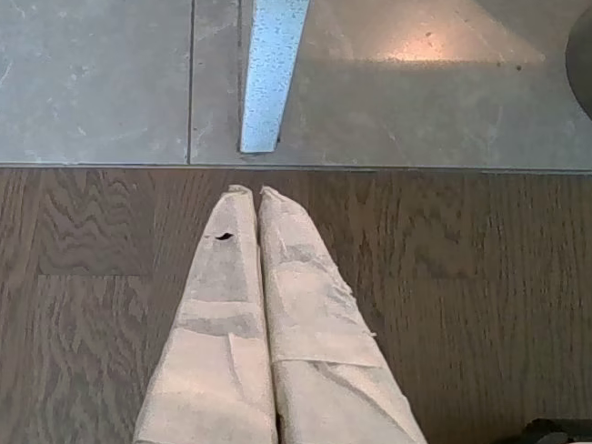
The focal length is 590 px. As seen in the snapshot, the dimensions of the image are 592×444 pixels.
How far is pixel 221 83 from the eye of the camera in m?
0.750

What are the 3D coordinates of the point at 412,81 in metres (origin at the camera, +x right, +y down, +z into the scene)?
(0.141, -0.177, 0.786)

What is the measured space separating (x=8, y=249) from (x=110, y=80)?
24.9 cm

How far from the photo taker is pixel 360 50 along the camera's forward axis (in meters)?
0.789

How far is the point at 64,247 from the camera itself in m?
0.658

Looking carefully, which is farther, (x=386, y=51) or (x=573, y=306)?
(x=386, y=51)

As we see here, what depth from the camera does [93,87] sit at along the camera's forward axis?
2.375 ft

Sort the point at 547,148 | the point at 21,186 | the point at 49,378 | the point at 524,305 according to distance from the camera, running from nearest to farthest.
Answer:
the point at 49,378, the point at 21,186, the point at 524,305, the point at 547,148

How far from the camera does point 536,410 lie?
69.4cm

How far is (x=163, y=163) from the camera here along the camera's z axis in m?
0.708

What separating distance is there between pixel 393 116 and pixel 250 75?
0.880 ft

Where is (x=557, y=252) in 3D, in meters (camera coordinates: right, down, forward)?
(0.299, 0.037, 0.747)

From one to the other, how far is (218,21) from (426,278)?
1.370ft

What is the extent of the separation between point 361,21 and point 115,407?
57.1 centimetres

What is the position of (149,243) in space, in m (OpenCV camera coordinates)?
(-0.173, 0.025, 0.677)

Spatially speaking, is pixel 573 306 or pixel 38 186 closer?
pixel 38 186

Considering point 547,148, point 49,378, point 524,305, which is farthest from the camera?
point 547,148

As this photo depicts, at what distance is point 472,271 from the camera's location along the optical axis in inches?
28.61

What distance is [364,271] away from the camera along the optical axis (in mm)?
708

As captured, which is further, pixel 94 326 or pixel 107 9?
pixel 107 9

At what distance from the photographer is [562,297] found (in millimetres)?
733

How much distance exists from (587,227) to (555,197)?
0.050 metres

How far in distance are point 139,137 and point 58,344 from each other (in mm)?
267
